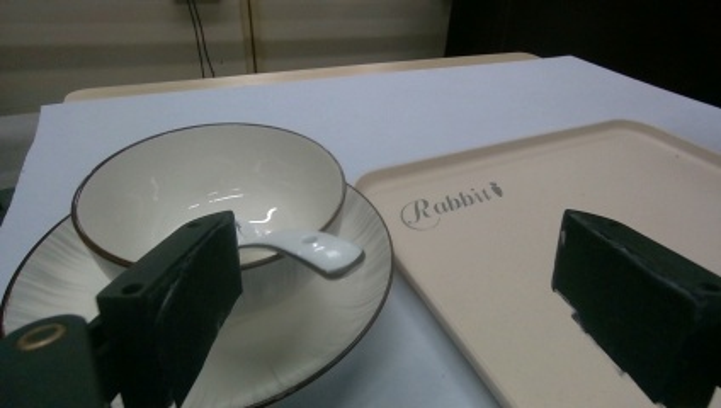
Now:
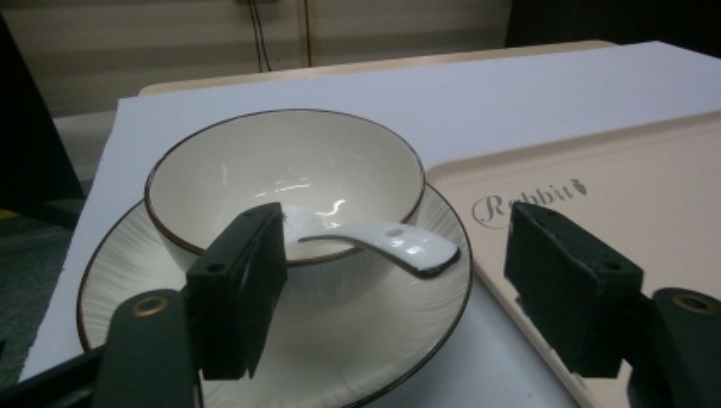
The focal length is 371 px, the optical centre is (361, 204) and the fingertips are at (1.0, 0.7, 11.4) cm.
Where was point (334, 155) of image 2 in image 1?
[265, 166]
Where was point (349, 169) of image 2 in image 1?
[279, 179]
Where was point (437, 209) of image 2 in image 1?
[366, 215]
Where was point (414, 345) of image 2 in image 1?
[338, 340]
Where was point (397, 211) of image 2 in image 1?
[318, 219]
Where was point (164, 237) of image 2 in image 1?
[92, 252]
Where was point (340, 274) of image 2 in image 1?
[265, 279]
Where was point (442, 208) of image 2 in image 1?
[370, 213]
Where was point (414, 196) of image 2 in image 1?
[334, 205]
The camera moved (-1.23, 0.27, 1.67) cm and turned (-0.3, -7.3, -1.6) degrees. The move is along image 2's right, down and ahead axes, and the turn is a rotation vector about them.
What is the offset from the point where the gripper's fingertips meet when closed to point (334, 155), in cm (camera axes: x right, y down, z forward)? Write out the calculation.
Match in image 1: (265, 166)
Lens distortion: small
With the camera's turn undone = (265, 166) rotated by (0.3, 7.3, 1.6) degrees = (315, 163)
Shift in x = 315 − 334 = -19 px
Pixels from centre = 315 − 361 = -46 px
Depth = (focal length × move right − pixels from centre × move ahead) ÷ shift = (371 × (-1.23) − (-46) × 1.67) ÷ (-19) = (-456.33 − (-76.82)) ÷ (-19) = -379.51 ÷ (-19) = 20.0 cm
Right of the camera = (x − centre x) × depth ÷ focal length = (334 − 361) × 20.0 ÷ 371 = -1.5 cm
Down from the camera = (y − centre y) × depth ÷ focal length = (155 − 204) × 20.0 ÷ 371 = -2.6 cm
From the fingertips = (right, down, depth) − fingertips = (-1.5, -2.6, 20.0) − (1.0, 0.7, 11.4) = (-2.5, -3.3, 8.6) cm
If I closed now, would that point be between the fingertips? no
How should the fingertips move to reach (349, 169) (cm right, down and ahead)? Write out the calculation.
Match in image 1: (279, 179)
Lens distortion: small
With the camera's turn undone = (279, 179) rotated by (0.3, 7.3, 1.6) degrees = (328, 176)
Shift in x = 328 − 349 = -21 px
Pixels from centre = 328 − 361 = -33 px
Depth = (focal length × move right − pixels from centre × move ahead) ÷ shift = (371 × (-1.23) − (-33) × 1.67) ÷ (-21) = (-456.33 − (-55.11)) ÷ (-21) = -401.22 ÷ (-21) = 19.1 cm
Right of the camera = (x − centre x) × depth ÷ focal length = (349 − 361) × 19.1 ÷ 371 = -0.6 cm
Down from the camera = (y − centre y) × depth ÷ focal length = (169 − 204) × 19.1 ÷ 371 = -1.8 cm
From the fingertips = (right, down, depth) − fingertips = (-0.6, -1.8, 19.1) − (1.0, 0.7, 11.4) = (-1.6, -2.5, 7.7) cm
If I closed now, would that point be between the fingertips? no
